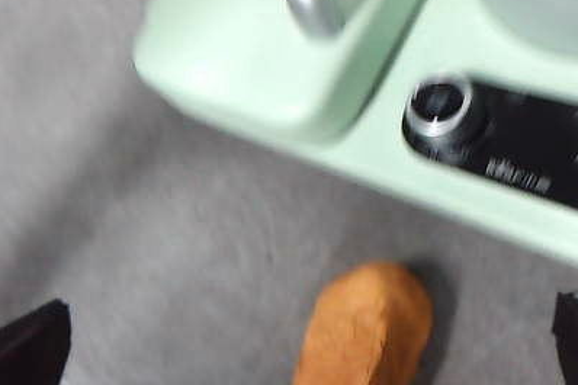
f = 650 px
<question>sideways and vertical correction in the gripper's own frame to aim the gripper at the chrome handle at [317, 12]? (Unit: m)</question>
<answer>You'd move 0.003 m right and 0.024 m up.</answer>
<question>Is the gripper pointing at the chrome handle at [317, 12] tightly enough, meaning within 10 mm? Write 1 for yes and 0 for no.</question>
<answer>0</answer>
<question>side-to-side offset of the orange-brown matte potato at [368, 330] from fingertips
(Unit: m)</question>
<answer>That's 0.027 m right.</answer>
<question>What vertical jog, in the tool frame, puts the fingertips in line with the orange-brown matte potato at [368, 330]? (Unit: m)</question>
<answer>Go 0.117 m down.</answer>
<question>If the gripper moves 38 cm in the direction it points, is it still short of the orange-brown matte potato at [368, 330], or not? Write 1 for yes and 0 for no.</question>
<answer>0</answer>
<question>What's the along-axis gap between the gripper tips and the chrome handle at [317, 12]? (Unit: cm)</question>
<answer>It's 22.8 cm.</answer>
